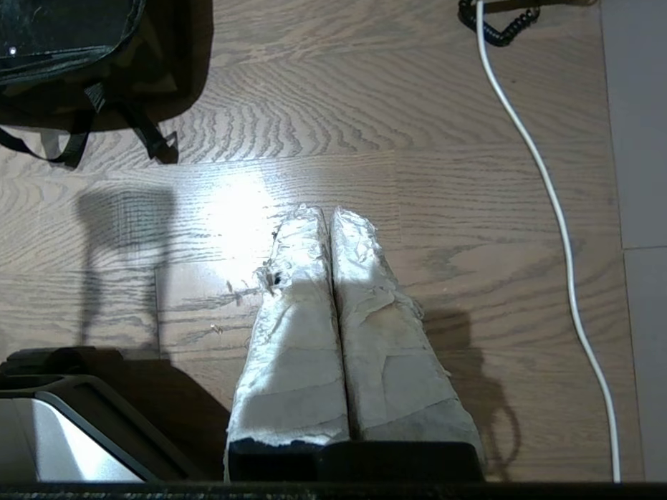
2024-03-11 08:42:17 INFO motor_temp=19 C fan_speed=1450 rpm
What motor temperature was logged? 19 C
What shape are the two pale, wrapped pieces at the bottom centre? Long and tapered, narrower at the far end
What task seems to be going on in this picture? No clear task is under way; the wrapped gripper fingers are just held over the floor with nothing between them.
Please report the distance between the lens and the bag at (x=41, y=83). Round it. Answer in a sentence. Its depth is about 46 cm.
Estimate the distance between the camera and the spot at (x=239, y=87). Round it. Tell me briefly. 62 cm, roughly.
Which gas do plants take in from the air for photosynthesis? Carbon dioxide
Check whether the distance from the camera to the spot at (x=577, y=228) is below 50 cm. Write 1 for yes and 0 for no. 0
Distance of the spot at (x=639, y=214) from the lens? Round it. Answer in a sentence. The spot at (x=639, y=214) sits about 60 cm away.
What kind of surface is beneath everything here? It is a floor with a wood-grain look, with grey tiles along the right side.
